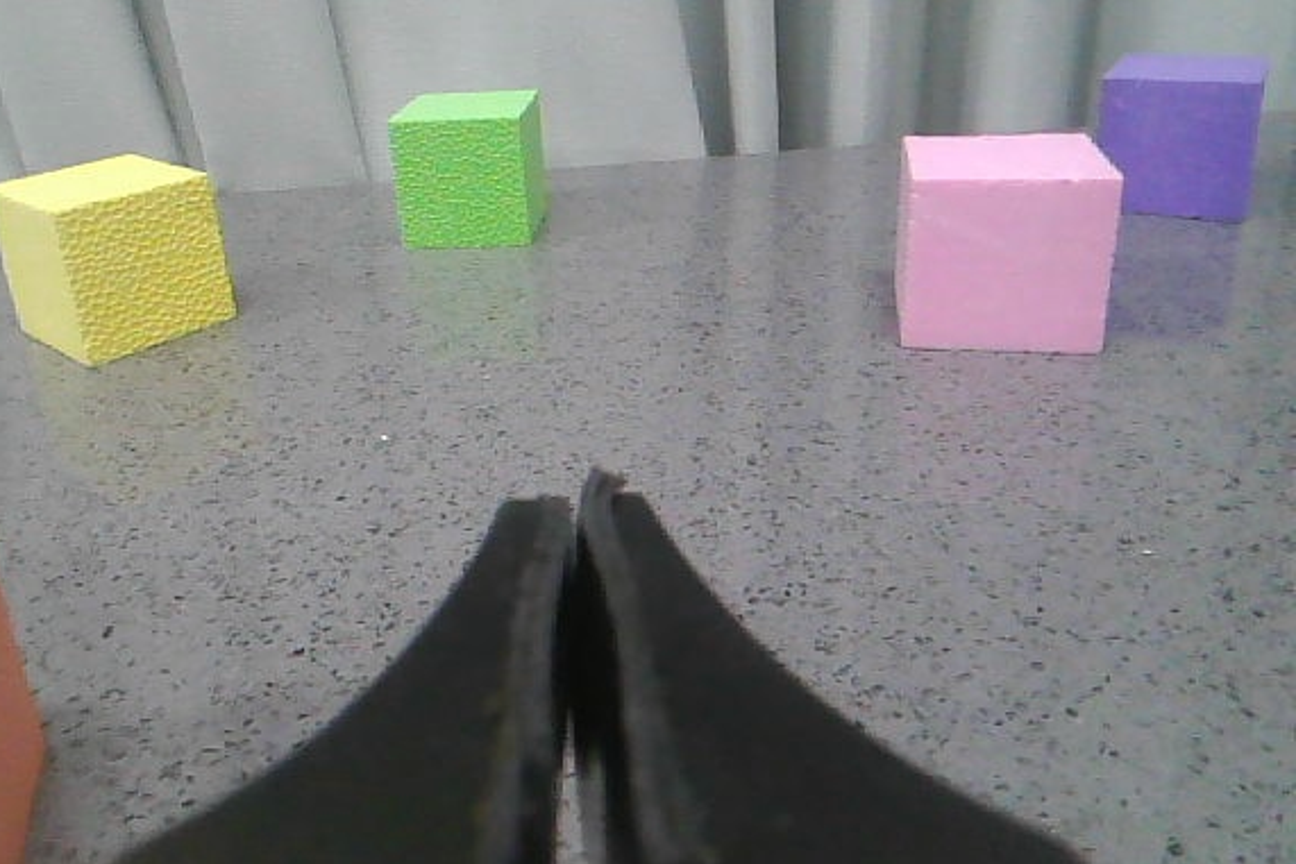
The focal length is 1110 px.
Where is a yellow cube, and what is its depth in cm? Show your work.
Location: (107, 255)
Edges: (7, 284), (221, 234)
Size in pixels = sqrt((221 - 7)^2 + (284 - 234)^2) = 220 px
Actual size ≈ 8.7 cm
Depth = focal length * actual size / size in pixels = 1110 * 8.7 / 220 = 43.9 cm
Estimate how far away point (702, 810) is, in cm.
6.2
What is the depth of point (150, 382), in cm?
39.4
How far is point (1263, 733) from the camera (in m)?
0.210
